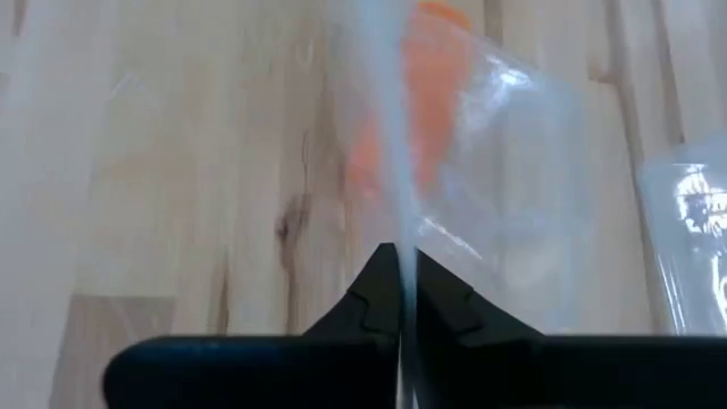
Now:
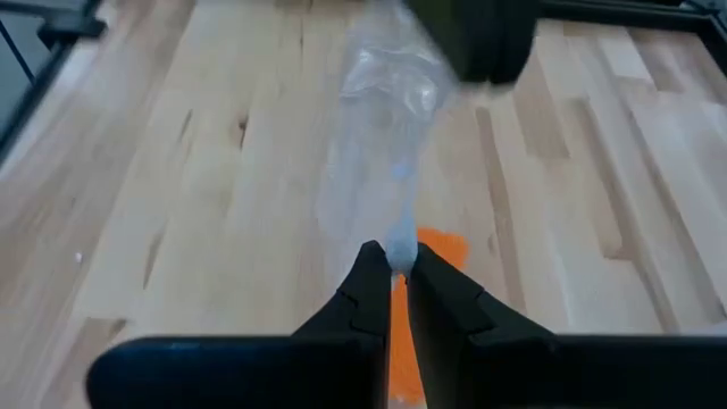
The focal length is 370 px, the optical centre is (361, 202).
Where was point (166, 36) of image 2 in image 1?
out of view
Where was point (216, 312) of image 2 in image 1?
[133, 85]
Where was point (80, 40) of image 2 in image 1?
out of view
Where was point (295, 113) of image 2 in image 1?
out of view
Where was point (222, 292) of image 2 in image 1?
[140, 61]
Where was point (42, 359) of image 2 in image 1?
out of view
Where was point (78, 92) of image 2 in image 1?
out of view
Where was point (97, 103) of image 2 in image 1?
out of view
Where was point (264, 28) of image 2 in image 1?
out of view
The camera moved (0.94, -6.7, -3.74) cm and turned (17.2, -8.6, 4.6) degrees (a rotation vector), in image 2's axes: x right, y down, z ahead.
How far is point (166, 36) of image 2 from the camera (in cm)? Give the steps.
Match in image 1: out of view, so can't triangulate
Depth by eye ≈ 38.2 cm
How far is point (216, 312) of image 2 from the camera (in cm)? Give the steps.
Match in image 1: (133, 85)
Lens distortion: small
With the camera's turn undone = (133, 85) rotated by (-17.2, 8.6, -4.6) degrees = (207, 218)
Disparity in y = 218 - 312 = -94 px
Pixels from centre = 218 - 202 = 16 px
Depth = (focal length × move down - pixels from centre × move ahead) / disparity = (370 × (-6.7) - 16 × (-3.74)) / (-94) = (-2479 - (-59.84)) / (-94) = -2419.16 / (-94) = 25.7 cm
